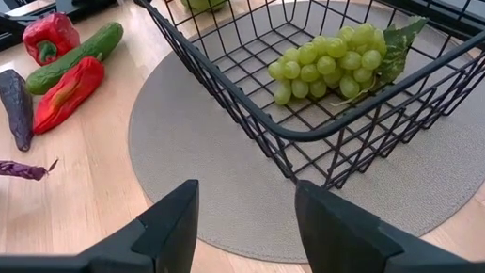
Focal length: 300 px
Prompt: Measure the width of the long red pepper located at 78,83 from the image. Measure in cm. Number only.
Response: 3.7

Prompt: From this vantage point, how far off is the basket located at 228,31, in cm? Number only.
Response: 43.4

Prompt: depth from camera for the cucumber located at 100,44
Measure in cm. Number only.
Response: 44.1

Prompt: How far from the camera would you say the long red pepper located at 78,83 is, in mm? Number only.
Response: 391

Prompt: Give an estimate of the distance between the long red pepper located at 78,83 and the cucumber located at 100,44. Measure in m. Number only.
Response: 0.083

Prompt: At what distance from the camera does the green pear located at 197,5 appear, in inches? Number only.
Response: 16.5

